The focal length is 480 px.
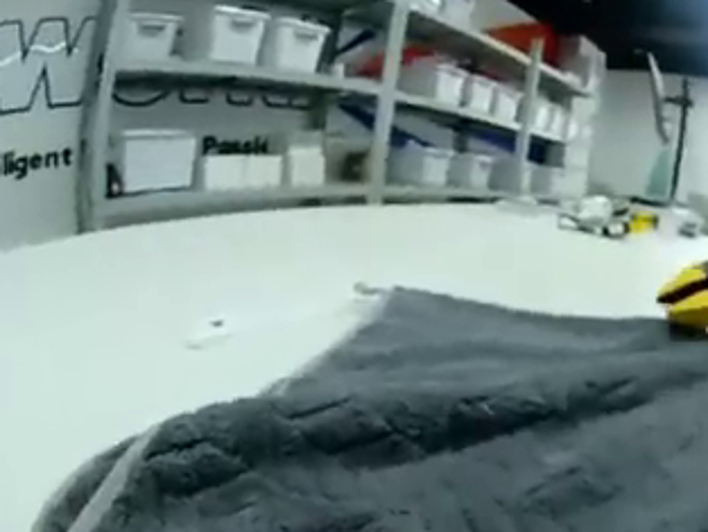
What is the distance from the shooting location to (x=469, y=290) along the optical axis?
0.47m

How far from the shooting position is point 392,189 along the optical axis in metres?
2.88

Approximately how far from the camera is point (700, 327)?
0.29m

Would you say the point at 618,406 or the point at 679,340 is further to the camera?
the point at 679,340

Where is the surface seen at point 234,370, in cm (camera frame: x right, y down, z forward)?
(-7.6, 6.0, 28.4)

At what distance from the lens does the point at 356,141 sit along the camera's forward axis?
3252 millimetres

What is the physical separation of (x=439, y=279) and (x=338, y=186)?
86.84 inches

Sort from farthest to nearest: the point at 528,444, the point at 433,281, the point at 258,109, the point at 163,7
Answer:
the point at 258,109, the point at 163,7, the point at 433,281, the point at 528,444

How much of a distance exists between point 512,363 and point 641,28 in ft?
18.14

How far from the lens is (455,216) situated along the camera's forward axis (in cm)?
112.4

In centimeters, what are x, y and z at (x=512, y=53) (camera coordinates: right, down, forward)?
(107.9, -165.6, 327.3)

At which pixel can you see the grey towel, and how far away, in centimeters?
(510, 481), 16.0 centimeters

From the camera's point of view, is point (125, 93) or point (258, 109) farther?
point (258, 109)

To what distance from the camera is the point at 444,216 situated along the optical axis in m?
1.10

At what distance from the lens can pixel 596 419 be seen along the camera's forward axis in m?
0.20

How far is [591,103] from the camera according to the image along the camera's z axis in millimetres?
4728

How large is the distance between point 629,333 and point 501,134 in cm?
434.4

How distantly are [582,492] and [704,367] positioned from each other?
0.15 meters
